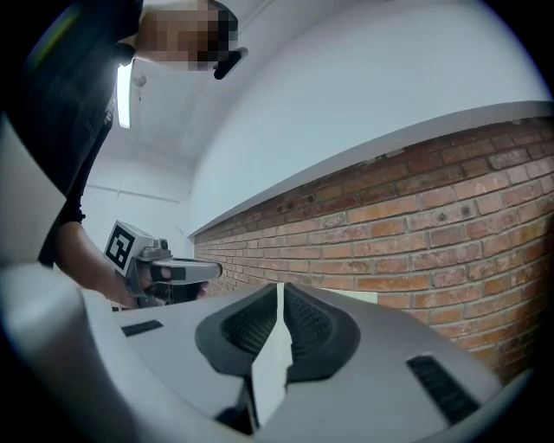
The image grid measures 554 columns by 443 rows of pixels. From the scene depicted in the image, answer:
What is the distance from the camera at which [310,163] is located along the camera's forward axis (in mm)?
415

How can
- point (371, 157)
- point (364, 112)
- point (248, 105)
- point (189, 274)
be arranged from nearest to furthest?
point (189, 274) → point (364, 112) → point (371, 157) → point (248, 105)

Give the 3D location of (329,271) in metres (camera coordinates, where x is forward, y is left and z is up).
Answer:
(0.465, -0.194, -0.196)

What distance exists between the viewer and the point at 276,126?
577mm

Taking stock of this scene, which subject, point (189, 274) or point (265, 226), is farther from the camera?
point (265, 226)

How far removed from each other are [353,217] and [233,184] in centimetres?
73.4

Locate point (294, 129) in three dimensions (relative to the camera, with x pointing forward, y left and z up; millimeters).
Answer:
(485, -67, 383)

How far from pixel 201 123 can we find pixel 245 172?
2.010m

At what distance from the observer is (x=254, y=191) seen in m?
0.630

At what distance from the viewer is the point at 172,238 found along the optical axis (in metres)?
2.063

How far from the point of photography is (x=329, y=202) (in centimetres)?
50.4

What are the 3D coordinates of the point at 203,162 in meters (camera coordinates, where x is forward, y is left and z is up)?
(1.866, 1.224, 0.949)

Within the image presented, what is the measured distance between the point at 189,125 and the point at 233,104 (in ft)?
3.347

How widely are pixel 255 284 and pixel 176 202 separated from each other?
8.216 feet

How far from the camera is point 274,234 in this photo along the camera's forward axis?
27.78 inches

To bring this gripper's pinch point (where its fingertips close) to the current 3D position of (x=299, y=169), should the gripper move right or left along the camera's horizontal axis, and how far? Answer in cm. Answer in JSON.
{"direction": "right", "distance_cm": 8.2}

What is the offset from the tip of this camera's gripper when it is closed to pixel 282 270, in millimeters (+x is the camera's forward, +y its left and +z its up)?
(525, -26, -199)

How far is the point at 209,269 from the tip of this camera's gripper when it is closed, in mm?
113

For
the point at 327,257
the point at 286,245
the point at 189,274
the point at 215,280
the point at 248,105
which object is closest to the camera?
the point at 189,274

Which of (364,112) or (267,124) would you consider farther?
(267,124)

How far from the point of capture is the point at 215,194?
110.0 centimetres

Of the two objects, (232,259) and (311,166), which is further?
(232,259)

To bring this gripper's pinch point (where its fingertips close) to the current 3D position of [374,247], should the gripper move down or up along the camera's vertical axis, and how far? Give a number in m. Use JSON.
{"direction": "down", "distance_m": 0.034}

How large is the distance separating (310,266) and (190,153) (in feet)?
10.401

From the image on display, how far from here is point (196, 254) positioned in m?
2.023

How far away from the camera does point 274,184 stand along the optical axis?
0.533 metres

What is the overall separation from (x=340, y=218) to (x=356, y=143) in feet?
0.864
